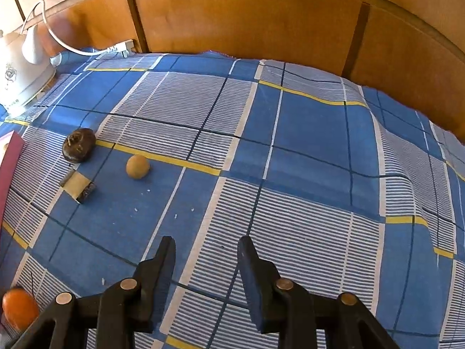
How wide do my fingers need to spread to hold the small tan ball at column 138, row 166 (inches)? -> 1.0
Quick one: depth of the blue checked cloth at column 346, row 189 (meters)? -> 0.190
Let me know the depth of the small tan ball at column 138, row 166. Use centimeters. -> 20.7
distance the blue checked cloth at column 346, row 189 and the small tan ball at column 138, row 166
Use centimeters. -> 21.0
